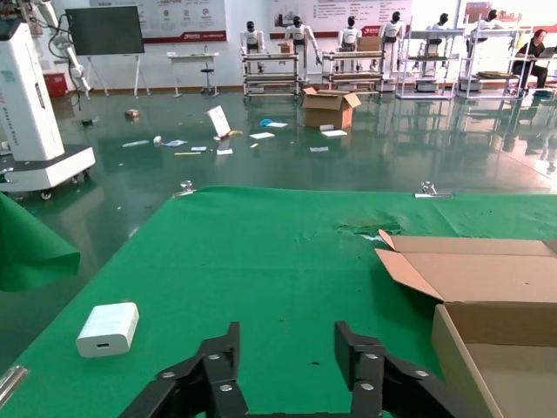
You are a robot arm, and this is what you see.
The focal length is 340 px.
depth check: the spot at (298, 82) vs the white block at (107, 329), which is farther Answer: the spot at (298, 82)
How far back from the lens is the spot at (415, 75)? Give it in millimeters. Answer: about 5125 millimeters
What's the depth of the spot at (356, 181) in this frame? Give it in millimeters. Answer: about 2640 millimeters
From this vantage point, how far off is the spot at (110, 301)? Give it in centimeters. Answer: about 50.2 centimeters
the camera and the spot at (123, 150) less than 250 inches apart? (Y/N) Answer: Y
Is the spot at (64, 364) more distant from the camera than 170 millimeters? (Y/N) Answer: Y
